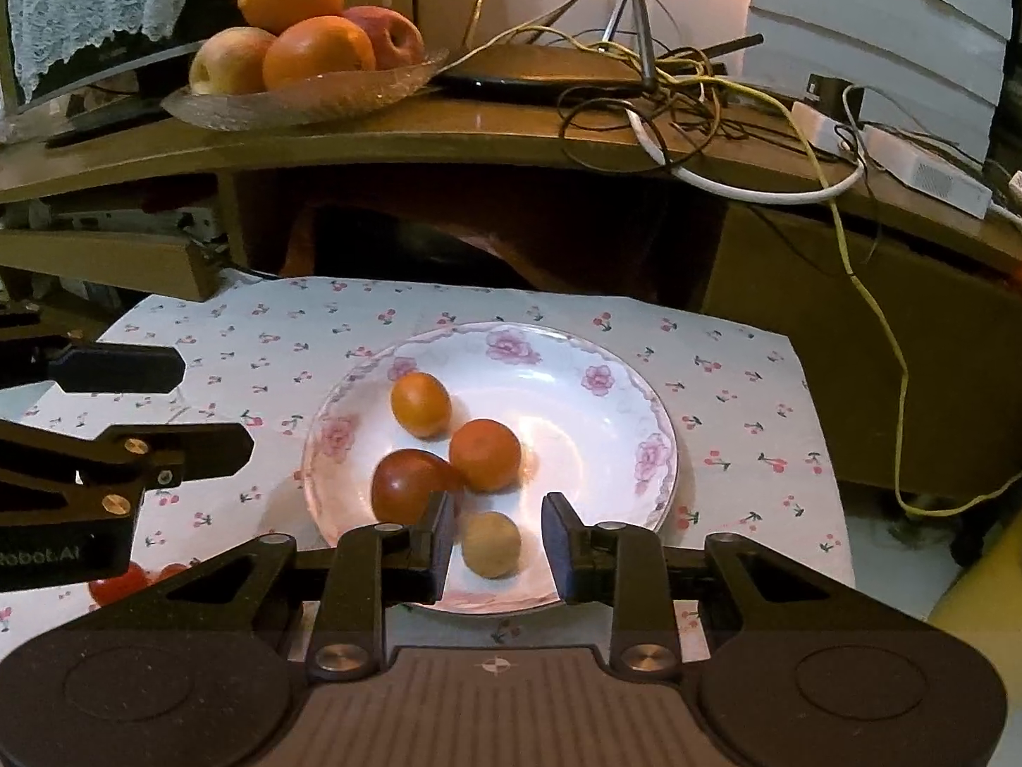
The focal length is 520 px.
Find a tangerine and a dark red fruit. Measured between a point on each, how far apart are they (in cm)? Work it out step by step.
Tangerine: pixel (485, 454), depth ≈ 24.6 cm
Dark red fruit: pixel (405, 479), depth ≈ 22.2 cm
Difference across the image ≈ 3.5 cm
Depth difference = 24.6 - 22.2 = 2.4 cm
Total distance = √(difference across the image² + depth difference²) = √(3.5² + 2.4²) = 4.2 cm
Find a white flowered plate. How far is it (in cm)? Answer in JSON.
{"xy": [509, 338], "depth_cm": 31.6}
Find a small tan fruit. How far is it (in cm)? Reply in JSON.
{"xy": [492, 544], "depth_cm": 21.3}
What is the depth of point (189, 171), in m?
0.350
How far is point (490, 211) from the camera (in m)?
0.427
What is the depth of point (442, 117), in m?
0.355
